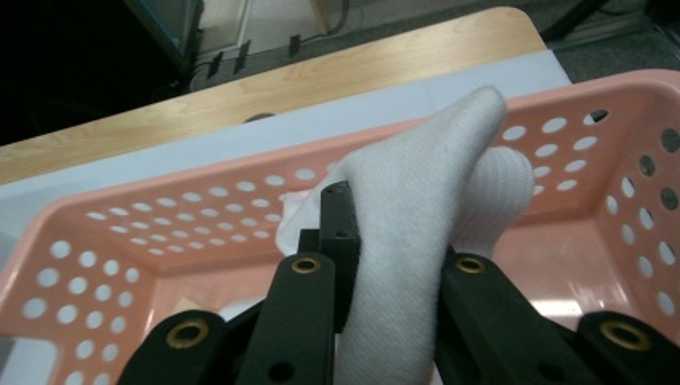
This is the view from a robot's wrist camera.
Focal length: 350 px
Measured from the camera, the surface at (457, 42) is 30.3cm away.
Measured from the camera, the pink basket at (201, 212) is 18.5cm away.
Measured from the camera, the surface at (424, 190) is 7.7cm away.
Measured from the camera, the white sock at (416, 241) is 7.4cm away.
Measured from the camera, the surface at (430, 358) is 7.0cm away.
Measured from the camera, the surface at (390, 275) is 7.3cm away.
